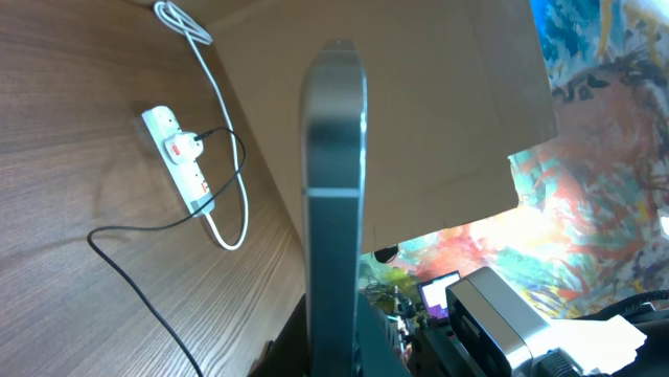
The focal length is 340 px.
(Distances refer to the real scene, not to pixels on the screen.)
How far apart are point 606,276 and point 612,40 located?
175.8 centimetres

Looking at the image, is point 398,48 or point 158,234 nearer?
point 158,234

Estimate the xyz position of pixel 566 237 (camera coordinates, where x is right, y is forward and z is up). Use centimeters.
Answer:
(176.7, 256.8, -36.5)

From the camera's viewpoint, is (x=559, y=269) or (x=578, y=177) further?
(x=559, y=269)

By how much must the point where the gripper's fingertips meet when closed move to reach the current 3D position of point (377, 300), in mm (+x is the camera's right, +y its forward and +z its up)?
(311, 2365, -769)

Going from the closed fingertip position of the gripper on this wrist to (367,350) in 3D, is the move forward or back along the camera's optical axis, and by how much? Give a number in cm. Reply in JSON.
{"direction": "back", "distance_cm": 3.2}

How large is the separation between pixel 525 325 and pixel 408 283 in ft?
8.785

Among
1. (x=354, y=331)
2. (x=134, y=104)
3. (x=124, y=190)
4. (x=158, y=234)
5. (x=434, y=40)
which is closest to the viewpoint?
(x=354, y=331)

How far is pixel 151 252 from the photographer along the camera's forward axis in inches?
19.80

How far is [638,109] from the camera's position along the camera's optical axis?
230.3 cm

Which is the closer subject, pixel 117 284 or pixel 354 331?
pixel 354 331

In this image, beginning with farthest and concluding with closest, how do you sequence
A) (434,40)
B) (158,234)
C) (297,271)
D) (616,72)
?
(616,72) → (297,271) → (434,40) → (158,234)

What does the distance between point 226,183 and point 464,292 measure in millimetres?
688

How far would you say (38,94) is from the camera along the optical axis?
0.416 metres

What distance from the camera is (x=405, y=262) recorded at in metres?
2.658

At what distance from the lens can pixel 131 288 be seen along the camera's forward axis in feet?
1.483

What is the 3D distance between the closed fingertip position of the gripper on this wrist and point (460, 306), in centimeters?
7.8

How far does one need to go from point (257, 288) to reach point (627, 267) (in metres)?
3.110

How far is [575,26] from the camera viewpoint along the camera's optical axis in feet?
7.227

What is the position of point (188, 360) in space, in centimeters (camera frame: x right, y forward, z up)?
(-22.0, 50.5, -25.7)

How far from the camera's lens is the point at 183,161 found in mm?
589

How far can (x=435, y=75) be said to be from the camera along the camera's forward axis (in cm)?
89.3

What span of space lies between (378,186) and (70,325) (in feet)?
2.524

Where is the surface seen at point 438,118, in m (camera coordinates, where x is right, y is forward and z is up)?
(0.281, 0.922, 0.192)

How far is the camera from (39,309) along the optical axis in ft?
1.131

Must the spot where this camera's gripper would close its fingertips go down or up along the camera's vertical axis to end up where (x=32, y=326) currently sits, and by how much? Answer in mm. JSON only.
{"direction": "down", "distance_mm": 103}

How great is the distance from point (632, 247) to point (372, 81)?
283.5 centimetres
